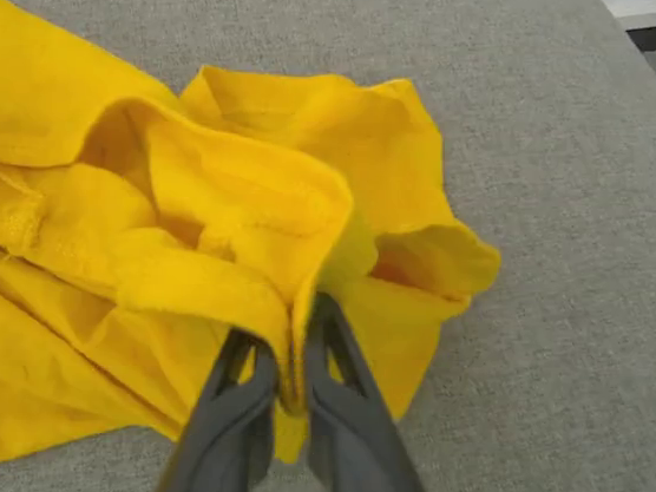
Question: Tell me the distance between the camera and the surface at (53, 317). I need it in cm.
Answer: It's about 15.8cm away.

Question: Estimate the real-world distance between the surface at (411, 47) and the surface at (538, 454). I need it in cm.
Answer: Approximately 17.1cm.

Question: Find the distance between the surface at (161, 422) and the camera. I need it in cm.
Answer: Maybe 15.9cm.

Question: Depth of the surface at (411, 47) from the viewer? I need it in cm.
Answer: Its depth is about 25.8cm.

